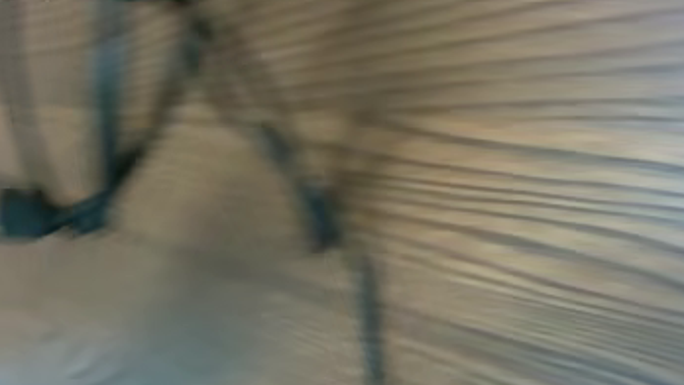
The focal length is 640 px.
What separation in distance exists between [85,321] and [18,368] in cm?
13.5

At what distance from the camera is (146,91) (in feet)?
1.186

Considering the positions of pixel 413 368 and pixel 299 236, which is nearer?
pixel 413 368

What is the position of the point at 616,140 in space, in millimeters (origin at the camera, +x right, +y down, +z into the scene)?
(81, -15, 193)

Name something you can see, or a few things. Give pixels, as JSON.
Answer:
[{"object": "small plug", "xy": [20, 217]}]

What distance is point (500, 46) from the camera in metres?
0.218

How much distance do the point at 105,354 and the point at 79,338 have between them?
0.122 feet

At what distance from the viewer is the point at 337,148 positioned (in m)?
0.267

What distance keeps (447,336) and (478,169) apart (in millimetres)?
62

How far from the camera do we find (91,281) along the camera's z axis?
0.412 m

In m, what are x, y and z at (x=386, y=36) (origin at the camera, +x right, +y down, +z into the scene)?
(0.017, -0.060, 0.249)

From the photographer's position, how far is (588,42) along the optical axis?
7.81 inches

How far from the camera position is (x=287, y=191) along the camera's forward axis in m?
0.286

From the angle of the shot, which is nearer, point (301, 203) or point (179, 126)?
point (301, 203)

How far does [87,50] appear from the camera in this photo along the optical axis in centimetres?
40.7

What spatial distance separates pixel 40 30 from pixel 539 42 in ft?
1.235

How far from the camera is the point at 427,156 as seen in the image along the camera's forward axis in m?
0.237

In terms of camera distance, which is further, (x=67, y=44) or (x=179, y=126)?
(x=67, y=44)
